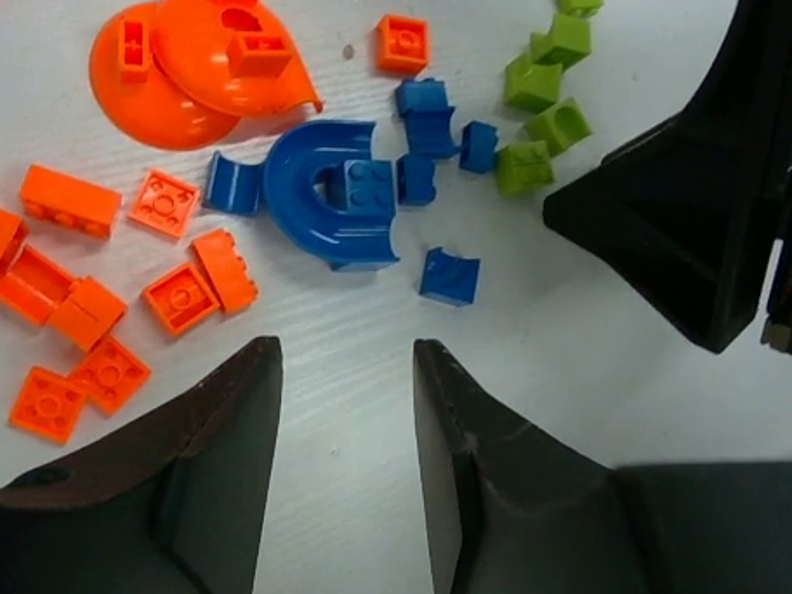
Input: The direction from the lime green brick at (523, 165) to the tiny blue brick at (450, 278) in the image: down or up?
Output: Down
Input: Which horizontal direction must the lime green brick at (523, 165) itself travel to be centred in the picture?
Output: Left
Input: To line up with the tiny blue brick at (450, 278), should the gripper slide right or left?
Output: Right
